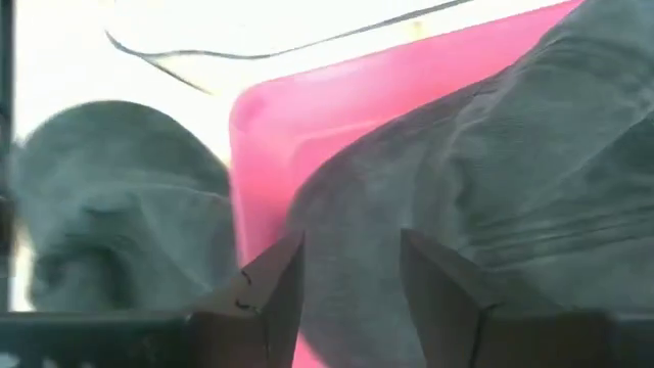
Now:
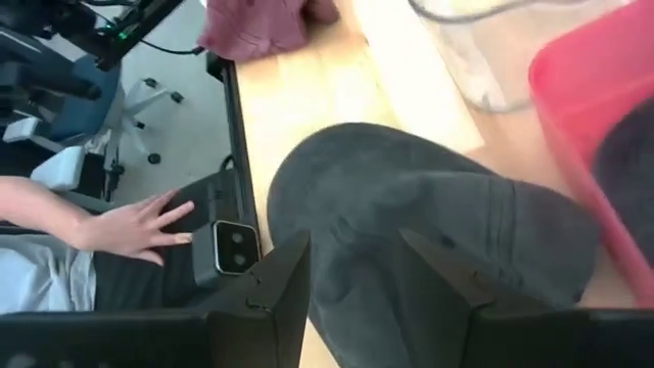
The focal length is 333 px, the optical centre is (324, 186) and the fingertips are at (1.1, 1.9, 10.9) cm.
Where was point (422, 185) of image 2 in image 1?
[131, 196]
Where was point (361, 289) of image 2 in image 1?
[78, 283]
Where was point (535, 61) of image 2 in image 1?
[242, 102]
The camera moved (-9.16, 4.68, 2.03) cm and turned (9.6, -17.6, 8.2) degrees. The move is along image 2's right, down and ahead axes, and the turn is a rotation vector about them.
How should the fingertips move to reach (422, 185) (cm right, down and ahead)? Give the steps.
Match in image 1: (131, 196)
Lens distortion: small
Corrected for the turn = (131, 196) rotated by (-9.6, 17.6, -8.2) degrees = (254, 267)
Shift in x = 254 − 422 = -168 px
Pixels from centre = 254 − 324 = -70 px
Depth = (focal length × move right − pixels from centre × move ahead) / shift = (333 × (-9.16) − (-70) × 2.03) / (-168) = (-3050.28 − (-142.1)) / (-168) = -2908.18 / (-168) = 17.3 cm
Right of the camera = (x − centre x) × depth / focal length = (422 − 324) × 17.3 / 333 = 5.1 cm
Down from the camera = (y − centre y) × depth / focal length = (185 − 186) × 17.3 / 333 = -0.1 cm
Offset = (right, down, depth) − fingertips = (5.1, -0.1, 17.3) − (1.1, 1.9, 10.9) = (4.0, -2.0, 6.4) cm
Is that point where the fingertips would close? no
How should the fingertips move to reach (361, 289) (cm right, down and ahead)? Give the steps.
Match in image 1: (78, 283)
Lens distortion: small
Corrected for the turn = (78, 283) rotated by (-9.6, 17.6, -8.2) degrees = (217, 352)
Shift in x = 217 − 361 = -144 px
Pixels from centre = 217 − 324 = -107 px
Depth = (focal length × move right − pixels from centre × move ahead) / shift = (333 × (-9.16) − (-107) × 2.03) / (-144) = (-3050.28 − (-217.21)) / (-144) = -2833.07 / (-144) = 19.7 cm
Right of the camera = (x − centre x) × depth / focal length = (361 − 324) × 19.7 / 333 = 2.2 cm
Down from the camera = (y − centre y) × depth / focal length = (289 − 186) × 19.7 / 333 = 6.1 cm
Offset = (right, down, depth) − fingertips = (2.2, 6.1, 19.7) − (1.1, 1.9, 10.9) = (1.1, 4.2, 8.8) cm
Is that point where the fingertips would close? no
